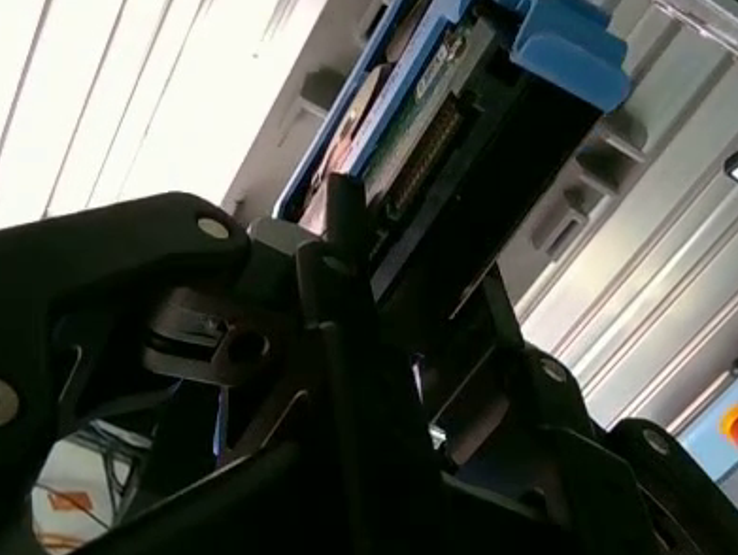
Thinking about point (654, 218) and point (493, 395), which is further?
point (654, 218)

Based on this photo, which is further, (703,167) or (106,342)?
(703,167)

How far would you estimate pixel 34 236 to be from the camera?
92 mm

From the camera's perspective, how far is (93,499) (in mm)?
1551

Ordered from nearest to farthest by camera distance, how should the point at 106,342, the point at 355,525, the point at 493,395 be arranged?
1. the point at 355,525
2. the point at 106,342
3. the point at 493,395

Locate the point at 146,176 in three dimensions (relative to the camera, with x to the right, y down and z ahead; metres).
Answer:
(-0.144, -0.065, 0.482)

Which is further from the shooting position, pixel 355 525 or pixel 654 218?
pixel 654 218

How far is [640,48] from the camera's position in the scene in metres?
0.44

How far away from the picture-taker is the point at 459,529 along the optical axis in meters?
0.08

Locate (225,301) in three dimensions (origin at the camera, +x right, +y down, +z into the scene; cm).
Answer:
(-2.0, 0.3, 10.6)

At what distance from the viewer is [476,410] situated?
0.412ft

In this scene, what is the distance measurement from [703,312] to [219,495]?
1.689 feet

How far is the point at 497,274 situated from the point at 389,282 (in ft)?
0.09

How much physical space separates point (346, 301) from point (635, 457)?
52 mm

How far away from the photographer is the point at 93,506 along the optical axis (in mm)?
1559

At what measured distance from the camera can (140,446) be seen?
140.4 cm

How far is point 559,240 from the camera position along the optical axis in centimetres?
47.0

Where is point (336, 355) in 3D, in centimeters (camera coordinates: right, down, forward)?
(-0.4, 1.0, 9.4)

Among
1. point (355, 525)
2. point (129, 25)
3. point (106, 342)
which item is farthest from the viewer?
point (129, 25)

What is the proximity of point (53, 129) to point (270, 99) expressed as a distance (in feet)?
0.46

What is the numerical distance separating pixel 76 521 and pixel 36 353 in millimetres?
1704

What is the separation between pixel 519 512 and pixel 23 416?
0.06m

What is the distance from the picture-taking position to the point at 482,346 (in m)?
0.13
